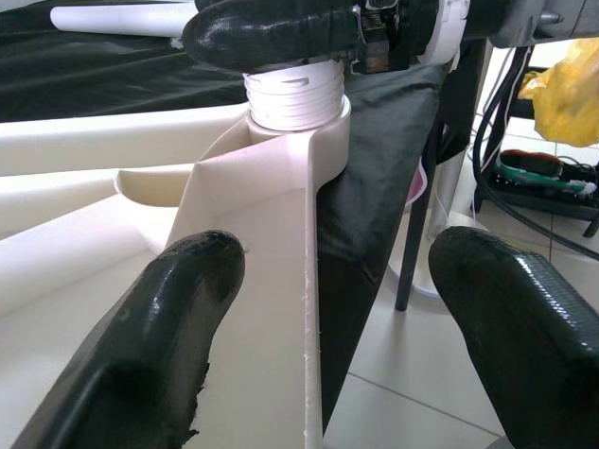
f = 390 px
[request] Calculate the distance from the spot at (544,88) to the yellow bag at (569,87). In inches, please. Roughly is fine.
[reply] 2 inches.
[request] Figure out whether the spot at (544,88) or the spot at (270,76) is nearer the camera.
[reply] The spot at (270,76).
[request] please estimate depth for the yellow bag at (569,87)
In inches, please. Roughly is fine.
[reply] 29 inches.
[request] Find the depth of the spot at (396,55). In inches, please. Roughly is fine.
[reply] 6 inches.
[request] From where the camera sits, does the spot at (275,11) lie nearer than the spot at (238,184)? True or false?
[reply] True.
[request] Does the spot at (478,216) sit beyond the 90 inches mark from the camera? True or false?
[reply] False.
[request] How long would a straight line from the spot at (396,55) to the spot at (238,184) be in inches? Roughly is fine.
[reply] 3 inches.
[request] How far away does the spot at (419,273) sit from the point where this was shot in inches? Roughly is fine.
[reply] 36 inches.
